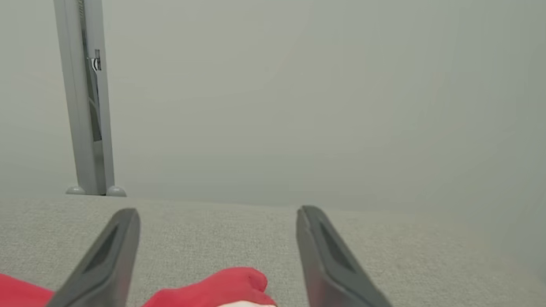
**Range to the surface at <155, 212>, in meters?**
0.409m

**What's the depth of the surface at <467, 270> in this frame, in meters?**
0.390m

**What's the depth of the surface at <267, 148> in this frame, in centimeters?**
71.9cm

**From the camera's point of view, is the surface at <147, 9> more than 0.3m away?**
yes

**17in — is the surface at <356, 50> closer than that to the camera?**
no

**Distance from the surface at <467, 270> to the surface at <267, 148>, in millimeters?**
401mm

